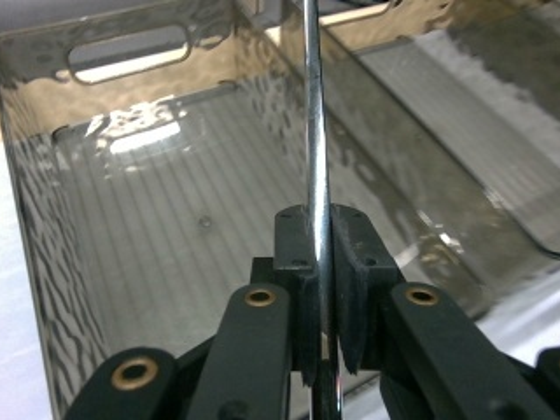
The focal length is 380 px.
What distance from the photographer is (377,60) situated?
0.359 m

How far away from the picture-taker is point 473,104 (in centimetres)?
32.6

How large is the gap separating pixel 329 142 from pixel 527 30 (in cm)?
19.3

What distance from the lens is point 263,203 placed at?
254mm

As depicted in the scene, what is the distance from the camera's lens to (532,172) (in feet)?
0.928

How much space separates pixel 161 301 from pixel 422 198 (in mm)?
158

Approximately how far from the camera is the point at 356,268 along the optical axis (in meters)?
0.077

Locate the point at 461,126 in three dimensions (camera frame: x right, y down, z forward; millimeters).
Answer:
(149, -68, 308)

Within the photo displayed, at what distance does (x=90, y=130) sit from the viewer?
11.27 inches

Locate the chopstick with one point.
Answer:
(317, 132)

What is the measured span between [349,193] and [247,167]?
0.287 ft

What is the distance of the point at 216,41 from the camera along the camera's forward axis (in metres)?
0.290

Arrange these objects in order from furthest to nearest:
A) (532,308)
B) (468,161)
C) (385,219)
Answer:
(468,161), (532,308), (385,219)

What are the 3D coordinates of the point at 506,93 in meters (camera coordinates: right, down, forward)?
(0.186, -0.096, 0.307)

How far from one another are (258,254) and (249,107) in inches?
5.28

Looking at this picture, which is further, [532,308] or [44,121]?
[44,121]

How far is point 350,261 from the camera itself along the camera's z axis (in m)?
0.080

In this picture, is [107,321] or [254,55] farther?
[254,55]
